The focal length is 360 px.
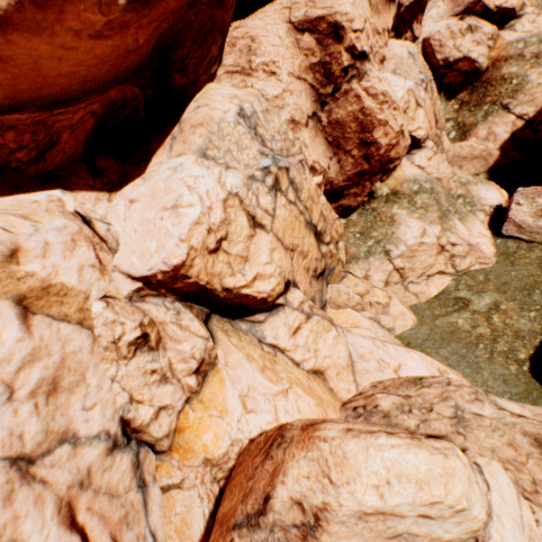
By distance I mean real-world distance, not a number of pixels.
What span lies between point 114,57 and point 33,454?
7.03m

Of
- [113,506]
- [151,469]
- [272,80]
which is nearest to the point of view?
[113,506]

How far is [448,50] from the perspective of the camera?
2251 cm

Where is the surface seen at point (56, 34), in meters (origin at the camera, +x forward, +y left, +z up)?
(5.37, 3.33, 3.67)

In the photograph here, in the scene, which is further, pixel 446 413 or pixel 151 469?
pixel 446 413

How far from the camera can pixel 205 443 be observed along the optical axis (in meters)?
7.53

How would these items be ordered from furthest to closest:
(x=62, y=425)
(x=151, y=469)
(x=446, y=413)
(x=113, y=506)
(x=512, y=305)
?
(x=512, y=305) → (x=446, y=413) → (x=151, y=469) → (x=113, y=506) → (x=62, y=425)

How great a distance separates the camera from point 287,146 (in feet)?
35.8

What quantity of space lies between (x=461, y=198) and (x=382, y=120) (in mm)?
6331

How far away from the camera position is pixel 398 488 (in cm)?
441

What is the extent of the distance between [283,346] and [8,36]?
814 centimetres

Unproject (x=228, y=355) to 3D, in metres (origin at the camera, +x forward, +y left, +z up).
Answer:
(8.52, 1.03, -2.01)

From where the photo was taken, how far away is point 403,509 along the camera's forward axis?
4.40 m

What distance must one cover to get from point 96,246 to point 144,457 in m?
4.66

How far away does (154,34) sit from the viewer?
24.1 feet

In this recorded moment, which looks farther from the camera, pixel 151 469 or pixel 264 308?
pixel 264 308

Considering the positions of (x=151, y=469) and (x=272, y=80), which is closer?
(x=151, y=469)

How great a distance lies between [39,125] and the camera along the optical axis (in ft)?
23.7

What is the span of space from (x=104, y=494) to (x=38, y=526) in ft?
4.84

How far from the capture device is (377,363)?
33.9 ft

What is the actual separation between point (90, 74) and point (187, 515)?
8.75m

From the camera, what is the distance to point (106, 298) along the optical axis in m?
7.25

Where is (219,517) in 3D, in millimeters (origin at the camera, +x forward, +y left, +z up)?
(6355, 924, -4375)
